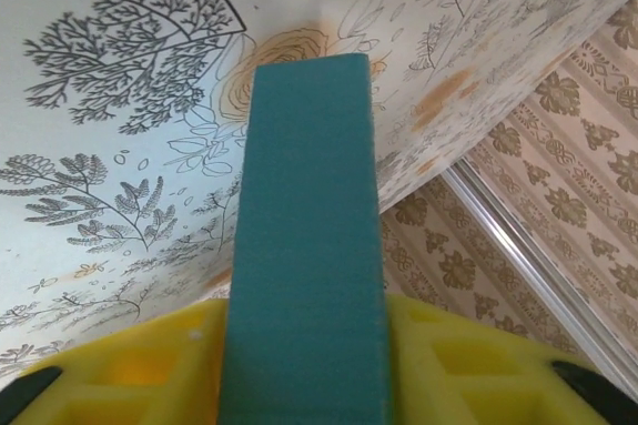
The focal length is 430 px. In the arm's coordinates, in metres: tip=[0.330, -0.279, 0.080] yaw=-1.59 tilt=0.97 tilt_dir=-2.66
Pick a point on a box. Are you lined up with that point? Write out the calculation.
Box: at (305, 226)
Going straight down, the gripper lands at: (161, 107)
Gap right in the image ≈ 0.011 m
Gap up in the image ≈ 0.015 m (measured parallel to the ground, though from here the point appears below the landing spot)
Image right, in the arm's axes = (cos(yaw), sin(yaw)) = (cos(-1.59), sin(-1.59)) = (-0.019, -1.000)
Image up, in the arm's axes = (-sin(yaw), cos(yaw)) = (1.000, -0.019)
Move = gap right × image right + gap up × image up = 0.011 × (-0.019, -1.000) + 0.015 × (1.000, -0.019) = (0.015, -0.011) m
Goal = tip + move = (0.330, -0.279) + (0.015, -0.011) = (0.345, -0.290) m
Distance to move = √(0.015² + (-0.011)²) = 0.019 m
Lined up (within 0.02 m)? 0.019 < 0.02, so yes
